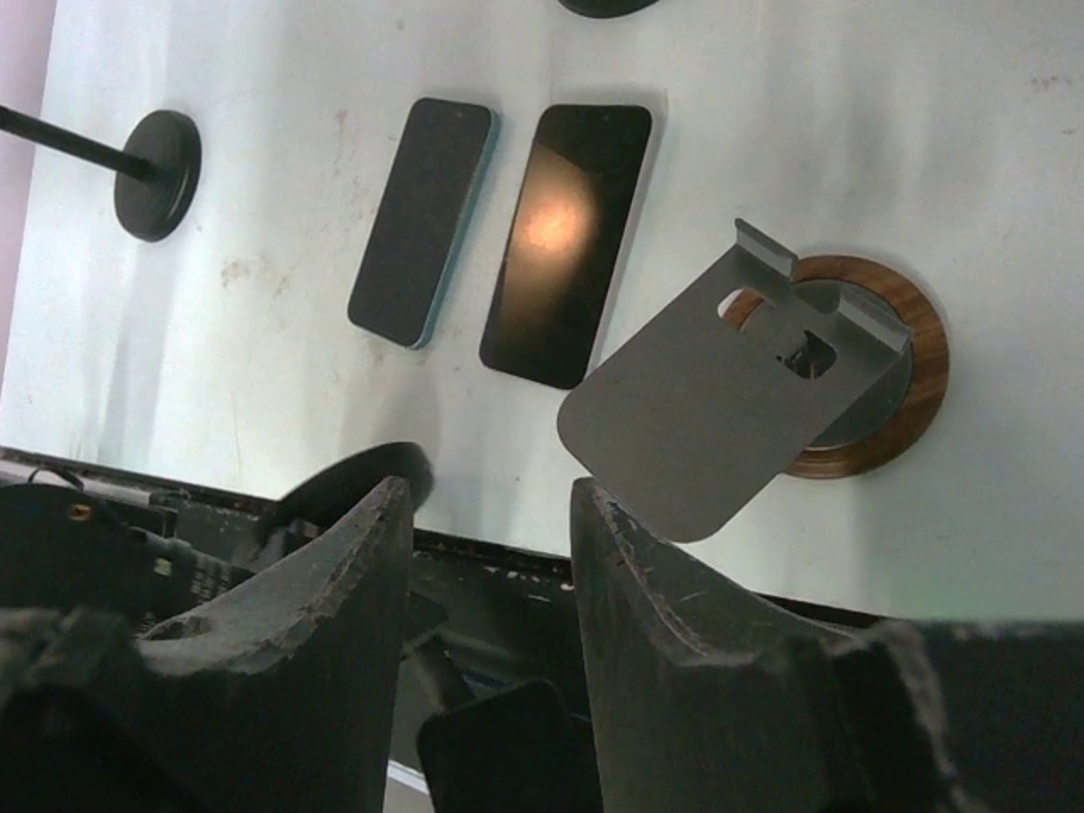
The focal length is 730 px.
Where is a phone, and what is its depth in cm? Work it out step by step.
Position in the image: (419, 229)
Endpoints: (384, 336), (458, 102)
Apparent size = sqrt((458 - 384)**2 + (336 - 102)**2) = 245 px
Real size ~ 14.5 cm
Distance = focal length * real size / apparent size = 730 * 14.5 / 245 = 43.2 cm
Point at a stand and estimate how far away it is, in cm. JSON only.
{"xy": [154, 165], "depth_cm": 61.1}
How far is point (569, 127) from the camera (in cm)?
38.5
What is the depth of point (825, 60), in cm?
31.7
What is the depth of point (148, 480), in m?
0.595
